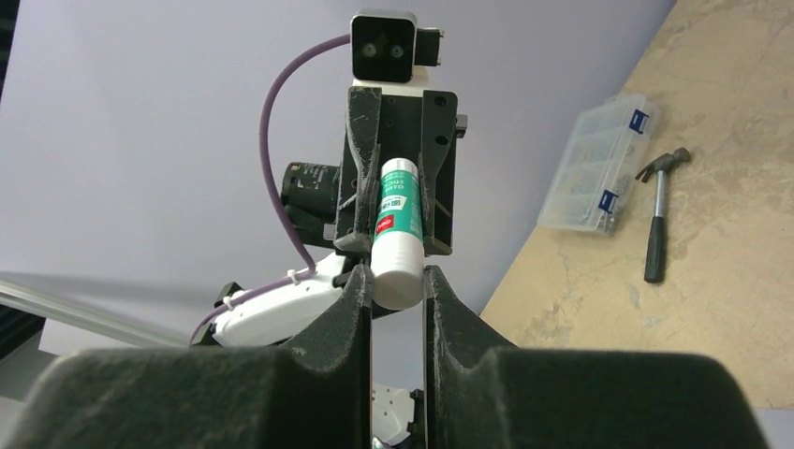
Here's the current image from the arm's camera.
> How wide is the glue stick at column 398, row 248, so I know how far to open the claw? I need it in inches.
approx. 0.7 inches
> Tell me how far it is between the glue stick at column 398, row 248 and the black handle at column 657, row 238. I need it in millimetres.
approx. 436 millimetres
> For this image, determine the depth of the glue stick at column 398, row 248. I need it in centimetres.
approx. 14.4 centimetres
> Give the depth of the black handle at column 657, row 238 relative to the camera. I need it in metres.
approx. 0.465 metres
